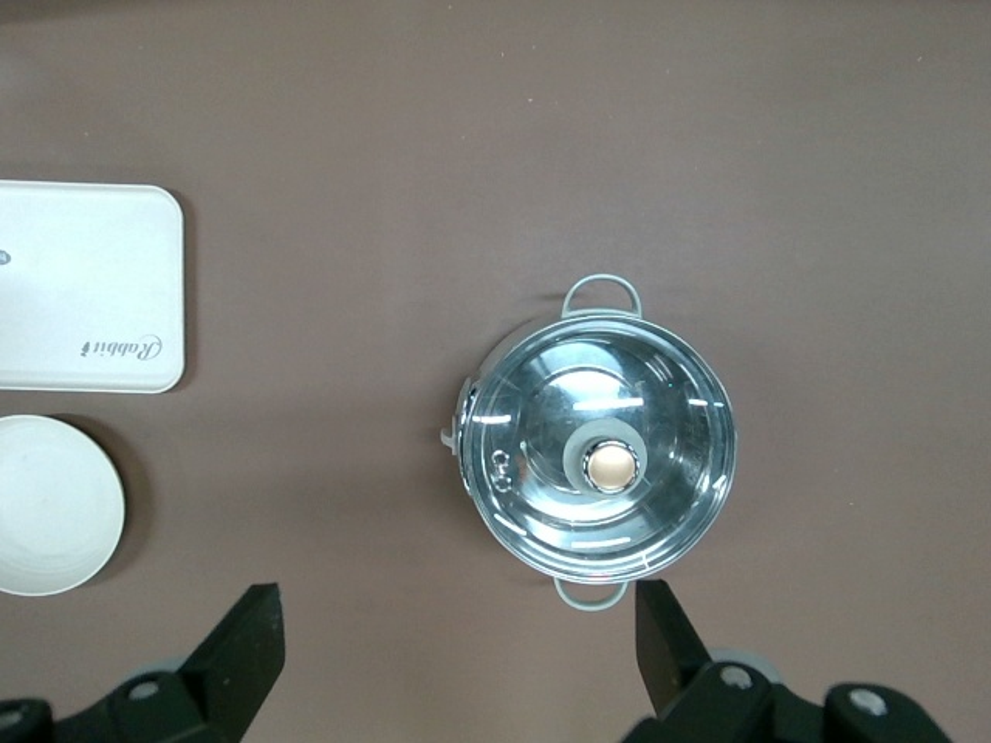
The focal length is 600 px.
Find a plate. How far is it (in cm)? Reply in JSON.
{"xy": [59, 483], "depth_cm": 65.6}
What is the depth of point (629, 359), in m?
0.591
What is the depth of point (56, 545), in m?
0.661
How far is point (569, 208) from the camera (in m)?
0.640
